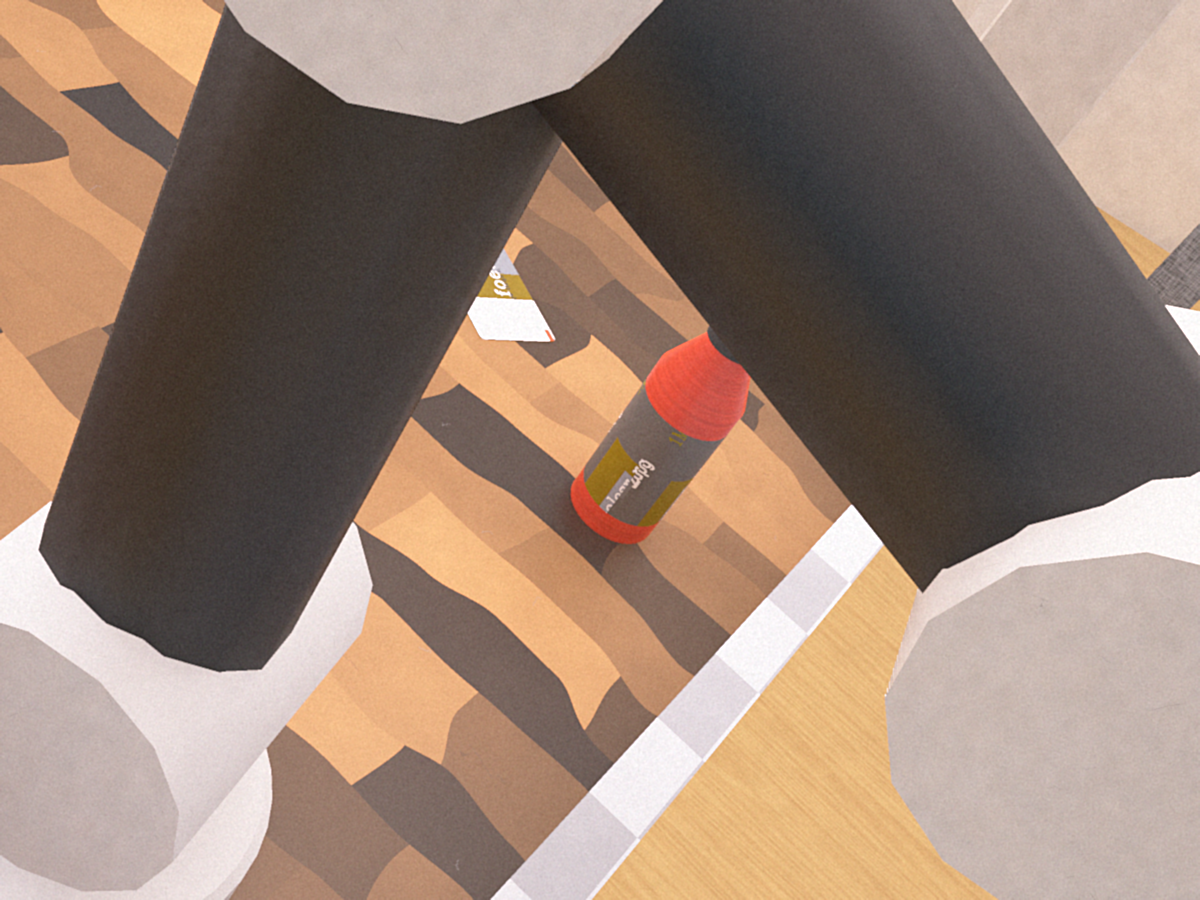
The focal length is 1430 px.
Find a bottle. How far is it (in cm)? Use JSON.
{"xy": [661, 439], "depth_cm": 71.7}
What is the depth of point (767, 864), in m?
1.760
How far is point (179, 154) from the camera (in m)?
0.321
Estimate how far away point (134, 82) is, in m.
0.835
